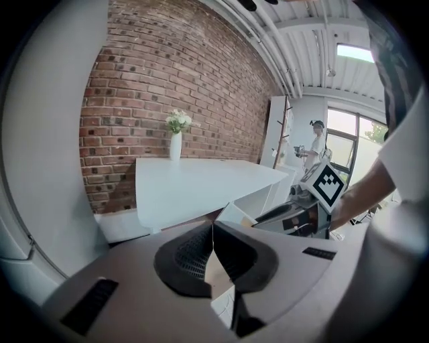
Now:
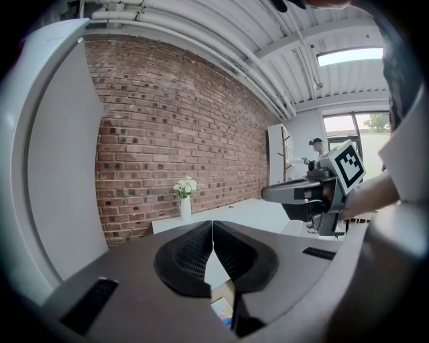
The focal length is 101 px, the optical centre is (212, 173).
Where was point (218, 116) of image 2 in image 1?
[223, 66]
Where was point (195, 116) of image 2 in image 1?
[200, 59]
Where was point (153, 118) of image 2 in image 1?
[156, 52]
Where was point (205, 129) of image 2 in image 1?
[208, 74]
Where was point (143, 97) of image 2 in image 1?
[149, 32]
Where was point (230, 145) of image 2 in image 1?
[231, 98]
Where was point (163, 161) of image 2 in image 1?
[158, 93]
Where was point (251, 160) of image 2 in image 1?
[249, 122]
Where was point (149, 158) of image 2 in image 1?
[143, 87]
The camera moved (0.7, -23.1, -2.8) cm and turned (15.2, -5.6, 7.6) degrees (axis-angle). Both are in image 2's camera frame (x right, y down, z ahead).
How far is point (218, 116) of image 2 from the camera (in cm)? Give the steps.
Same point in image 1: (223, 66)
Lens distortion: too large to triangulate
Depth: about 98.7 cm
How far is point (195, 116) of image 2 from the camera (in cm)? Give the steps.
Same point in image 1: (200, 59)
Lens distortion: too large to triangulate
Depth: about 82.8 cm
